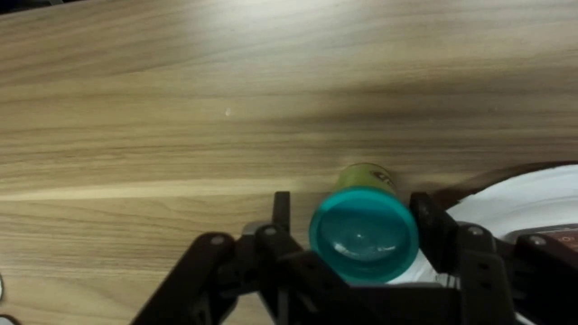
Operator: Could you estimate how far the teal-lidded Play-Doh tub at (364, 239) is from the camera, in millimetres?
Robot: 162 millimetres
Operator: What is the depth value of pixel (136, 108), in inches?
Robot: 8.5 inches
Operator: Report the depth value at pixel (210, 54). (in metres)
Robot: 0.195 metres
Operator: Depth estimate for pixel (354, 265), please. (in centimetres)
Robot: 16.5 centimetres
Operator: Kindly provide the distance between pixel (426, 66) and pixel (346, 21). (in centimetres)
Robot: 4.8 centimetres
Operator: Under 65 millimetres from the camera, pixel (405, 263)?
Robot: no
